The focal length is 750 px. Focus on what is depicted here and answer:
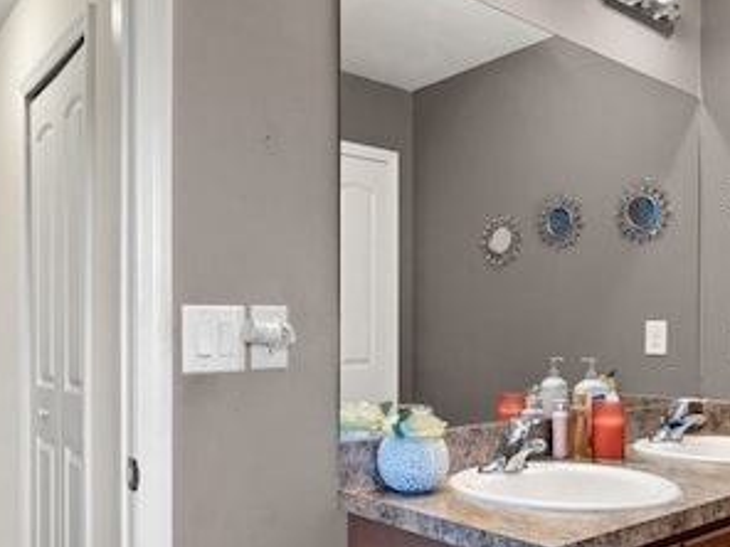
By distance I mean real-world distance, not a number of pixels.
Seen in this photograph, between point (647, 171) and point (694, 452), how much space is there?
880 millimetres

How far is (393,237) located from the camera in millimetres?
1784

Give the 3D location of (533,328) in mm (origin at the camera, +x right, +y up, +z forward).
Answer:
(474, -160, 2082)

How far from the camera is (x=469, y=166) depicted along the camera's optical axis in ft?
6.56

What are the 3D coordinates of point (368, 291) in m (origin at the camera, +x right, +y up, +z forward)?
(0.01, -0.05, 1.69)

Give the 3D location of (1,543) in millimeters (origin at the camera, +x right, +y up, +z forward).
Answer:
(-1453, -1086, 2955)

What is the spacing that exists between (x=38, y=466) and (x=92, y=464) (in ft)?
2.18

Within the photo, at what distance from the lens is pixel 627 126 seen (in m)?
2.33

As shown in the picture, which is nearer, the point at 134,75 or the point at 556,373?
the point at 134,75

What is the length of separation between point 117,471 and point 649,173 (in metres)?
1.82

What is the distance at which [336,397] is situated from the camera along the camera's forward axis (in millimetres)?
1548

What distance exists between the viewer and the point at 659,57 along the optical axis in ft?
8.02

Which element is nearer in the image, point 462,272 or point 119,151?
point 119,151

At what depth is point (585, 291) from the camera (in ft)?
7.19

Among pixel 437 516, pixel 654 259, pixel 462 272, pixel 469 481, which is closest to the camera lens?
pixel 437 516

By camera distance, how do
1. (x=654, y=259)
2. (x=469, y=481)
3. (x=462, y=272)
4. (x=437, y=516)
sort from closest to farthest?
(x=437, y=516) < (x=469, y=481) < (x=462, y=272) < (x=654, y=259)

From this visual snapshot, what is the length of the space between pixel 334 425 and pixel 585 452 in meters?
0.83

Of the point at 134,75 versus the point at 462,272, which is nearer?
the point at 134,75

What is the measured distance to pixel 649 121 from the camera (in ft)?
7.84

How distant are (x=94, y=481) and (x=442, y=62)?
56.1 inches

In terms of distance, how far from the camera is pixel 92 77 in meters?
2.14

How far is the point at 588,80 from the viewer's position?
220 cm

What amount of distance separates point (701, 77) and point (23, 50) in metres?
2.37
